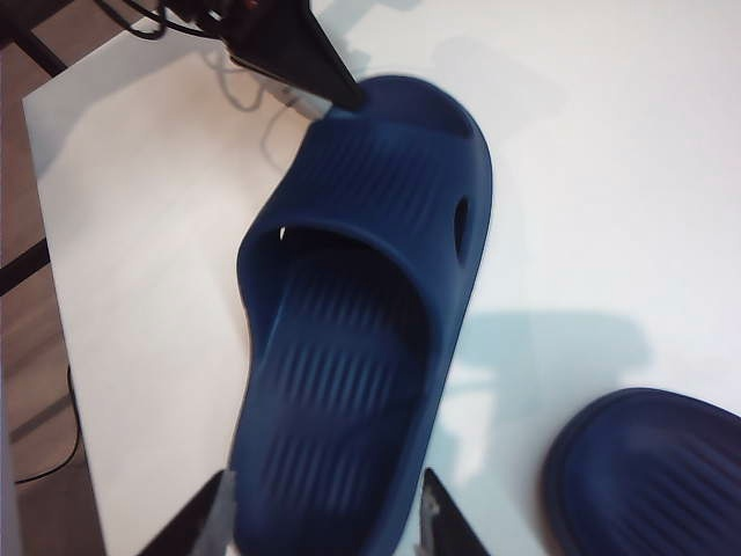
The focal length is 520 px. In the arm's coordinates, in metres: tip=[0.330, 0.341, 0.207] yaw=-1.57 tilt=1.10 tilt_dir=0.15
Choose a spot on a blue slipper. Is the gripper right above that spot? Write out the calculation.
Blue slipper: at (351, 265)
Going straight down, the gripper lands at: (462, 542)
Error right in the image: about -0.047 m
Error up in the image: about 0.131 m
Image right, in the arm's axes = (cos(yaw), sin(yaw)) = (cos(-1.57), sin(-1.57)) = (0.001, -1.000)
Image up, in the arm's axes = (-sin(yaw), cos(yaw)) = (1.000, 0.001)
Move = error right * image right + error up * image up = -0.047 * (0.001, -1.000) + 0.131 * (1.000, 0.001) = (0.131, 0.047) m
Goal = tip + move = (0.330, 0.341) + (0.131, 0.047) = (0.461, 0.388) m
Distance to move = sqrt(0.131^2 + 0.047^2) = 0.139 m
Lined up (within 0.02 m)? 0.139 >= 0.02, so no
